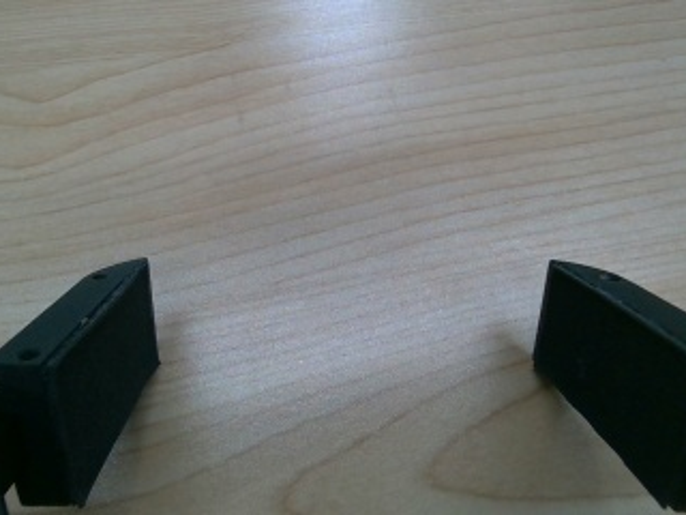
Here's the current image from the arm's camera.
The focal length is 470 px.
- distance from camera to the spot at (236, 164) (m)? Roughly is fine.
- From the lens, the spot at (236, 164) is about 0.13 m away.
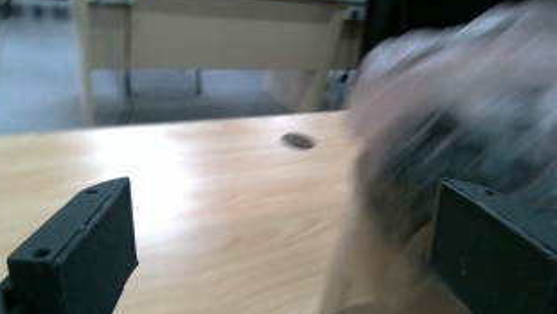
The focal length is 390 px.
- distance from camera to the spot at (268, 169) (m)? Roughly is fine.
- From the lens, the spot at (268, 169) is about 0.49 m away.
